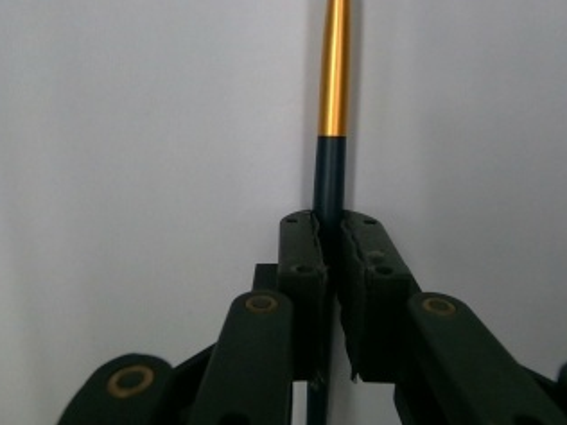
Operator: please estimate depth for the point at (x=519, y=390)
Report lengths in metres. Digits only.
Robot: 0.049
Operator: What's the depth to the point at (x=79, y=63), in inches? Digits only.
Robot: 4.9
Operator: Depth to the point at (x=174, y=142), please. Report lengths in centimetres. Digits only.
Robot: 12.6
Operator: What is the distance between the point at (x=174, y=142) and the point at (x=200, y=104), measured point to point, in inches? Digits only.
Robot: 0.6
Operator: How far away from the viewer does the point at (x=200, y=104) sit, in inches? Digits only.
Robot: 4.9
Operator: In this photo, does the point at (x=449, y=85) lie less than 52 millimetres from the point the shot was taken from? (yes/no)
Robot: No.
